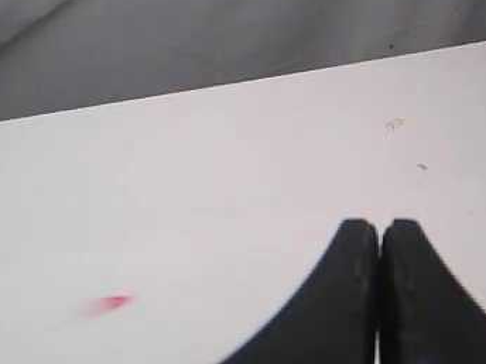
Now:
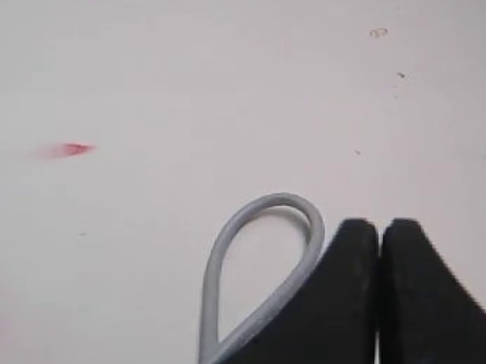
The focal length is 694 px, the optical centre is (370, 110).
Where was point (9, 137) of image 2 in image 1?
[51, 300]
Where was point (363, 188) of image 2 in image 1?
hidden
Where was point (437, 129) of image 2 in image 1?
[465, 220]
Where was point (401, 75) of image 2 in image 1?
[422, 167]
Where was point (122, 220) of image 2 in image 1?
out of view
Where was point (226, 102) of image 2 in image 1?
[255, 226]
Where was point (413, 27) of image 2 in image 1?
[427, 113]
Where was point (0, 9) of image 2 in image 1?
[31, 164]
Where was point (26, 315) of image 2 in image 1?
out of view
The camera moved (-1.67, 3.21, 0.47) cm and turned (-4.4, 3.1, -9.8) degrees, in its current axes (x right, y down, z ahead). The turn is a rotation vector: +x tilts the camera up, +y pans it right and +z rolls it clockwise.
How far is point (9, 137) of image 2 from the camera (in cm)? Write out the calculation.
Same point in image 1: (51, 300)
Lens distortion: small
Corrected for the turn = (51, 300) rotated by (4.4, -3.1, 9.8) degrees = (-14, 188)
Parallax in y = 188 - 137 = 51 px
Pixels from centre = 188 - 110 = 78 px
Depth = (focal length · move down - pixels from centre · move ahead) / parallax = (694 · 3.21 - 78 · 0.47) / 51 = (2227.74 - 36.66) / 51 = 2191.08 / 51 = 43.0 cm
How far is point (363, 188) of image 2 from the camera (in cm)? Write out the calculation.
Same point in image 1: hidden, so can't triangulate
Estimated depth ≈ 40.9 cm
